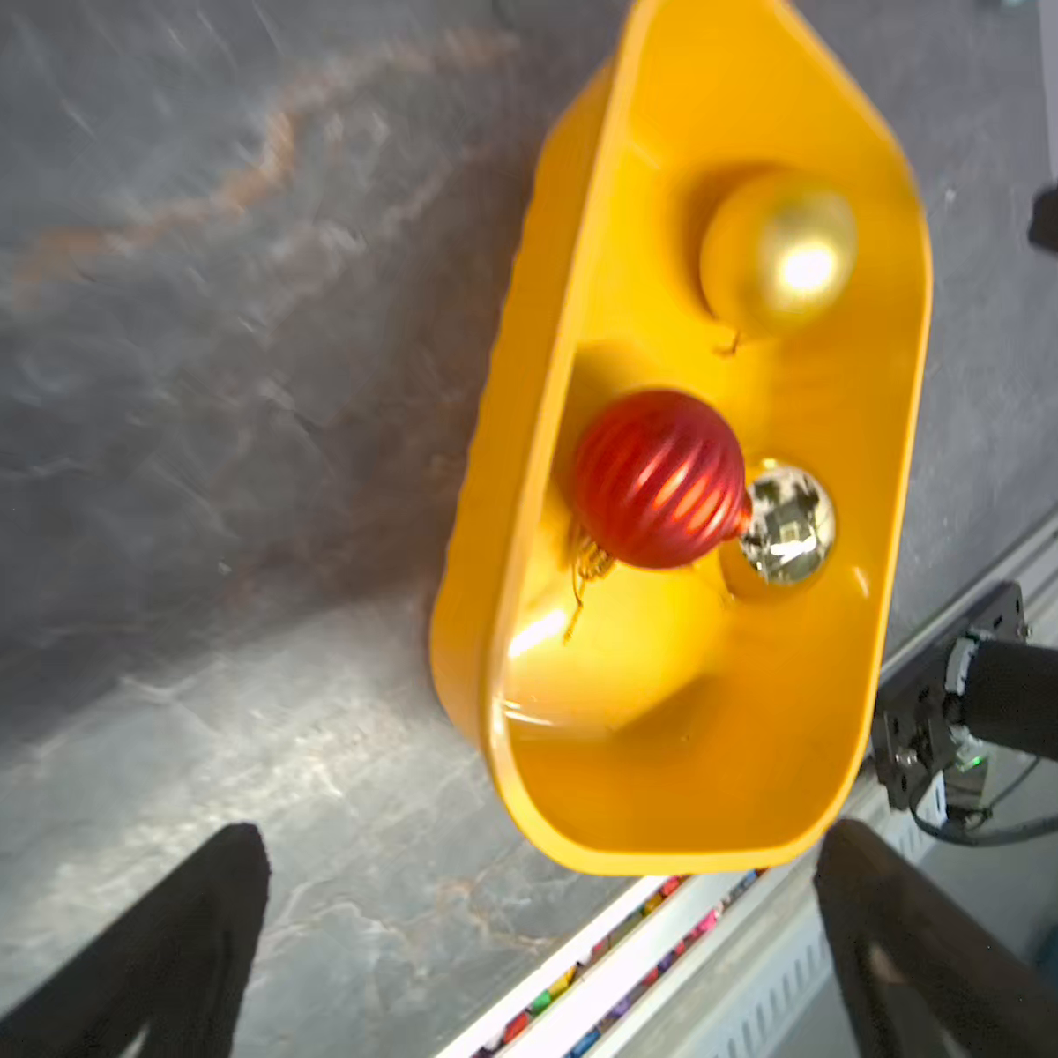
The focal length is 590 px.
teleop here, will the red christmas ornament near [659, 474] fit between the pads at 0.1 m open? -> Yes.
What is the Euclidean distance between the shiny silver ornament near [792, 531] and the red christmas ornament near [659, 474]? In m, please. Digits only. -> 0.065
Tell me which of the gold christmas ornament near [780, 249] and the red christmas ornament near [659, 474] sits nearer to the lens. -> red christmas ornament
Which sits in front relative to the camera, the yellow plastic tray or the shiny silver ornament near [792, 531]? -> shiny silver ornament
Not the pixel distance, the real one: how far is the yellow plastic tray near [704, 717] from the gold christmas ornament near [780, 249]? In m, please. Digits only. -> 0.170
